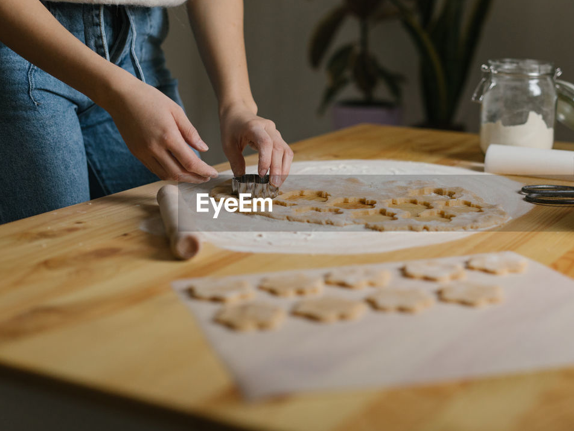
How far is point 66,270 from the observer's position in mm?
666

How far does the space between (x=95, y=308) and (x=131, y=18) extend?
634 millimetres

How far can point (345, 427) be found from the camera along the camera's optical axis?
394 mm

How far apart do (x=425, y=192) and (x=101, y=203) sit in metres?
0.47

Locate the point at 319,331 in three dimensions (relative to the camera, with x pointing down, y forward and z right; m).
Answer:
(0.09, 0.52, 0.03)

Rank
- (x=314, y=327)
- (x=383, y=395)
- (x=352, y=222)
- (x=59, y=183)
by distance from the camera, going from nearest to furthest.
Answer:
(x=383, y=395), (x=314, y=327), (x=352, y=222), (x=59, y=183)

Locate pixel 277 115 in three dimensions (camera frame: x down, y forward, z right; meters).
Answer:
(-0.50, 3.28, -0.05)

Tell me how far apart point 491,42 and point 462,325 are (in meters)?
2.32

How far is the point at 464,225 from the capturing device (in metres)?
0.81

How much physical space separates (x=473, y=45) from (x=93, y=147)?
175 cm

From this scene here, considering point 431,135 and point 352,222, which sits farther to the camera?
point 431,135

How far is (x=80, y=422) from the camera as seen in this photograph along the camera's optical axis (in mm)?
462

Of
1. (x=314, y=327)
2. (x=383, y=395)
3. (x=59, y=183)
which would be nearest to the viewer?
(x=383, y=395)

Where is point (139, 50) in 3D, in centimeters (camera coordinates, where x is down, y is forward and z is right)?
(-28, 113, -25)

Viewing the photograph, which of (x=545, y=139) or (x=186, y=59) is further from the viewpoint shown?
(x=186, y=59)

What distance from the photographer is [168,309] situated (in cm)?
57

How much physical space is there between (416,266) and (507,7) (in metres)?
2.21

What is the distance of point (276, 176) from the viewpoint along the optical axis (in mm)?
950

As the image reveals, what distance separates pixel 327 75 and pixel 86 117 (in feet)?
6.79

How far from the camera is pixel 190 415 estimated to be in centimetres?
41

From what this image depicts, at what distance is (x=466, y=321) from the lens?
0.53 meters

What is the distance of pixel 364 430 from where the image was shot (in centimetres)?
39

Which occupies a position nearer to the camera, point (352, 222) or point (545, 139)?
point (352, 222)
